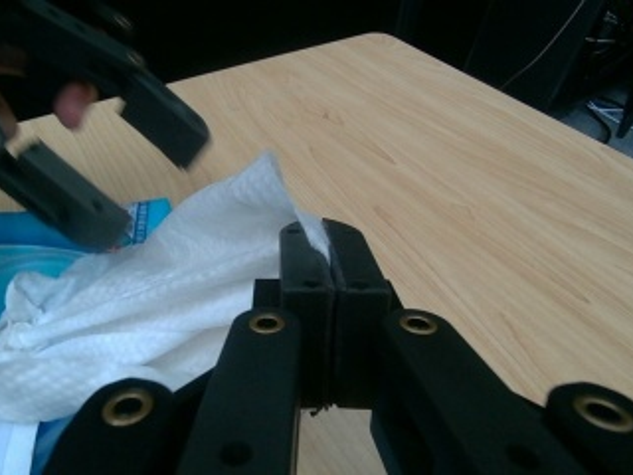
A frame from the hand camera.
The cloth at pixel [321, 238] has a depth from the camera of 10.3 centimetres.
The estimated depth of pixel [192, 291] from the camera is 14.0 centimetres.
The camera sees pixel [566, 40] at a depth of 133.9 centimetres.
From the camera's viewpoint, the closer of pixel [309, 456] and pixel [572, 373] is pixel [309, 456].
Pixel [309, 456] and the cloth at pixel [321, 238] sit about 15.2 centimetres from each other.
In this image, the depth of pixel [109, 234] is roughly 13.5 centimetres.
Looking at pixel [562, 68] and pixel [80, 151], the camera sits closer to pixel [80, 151].
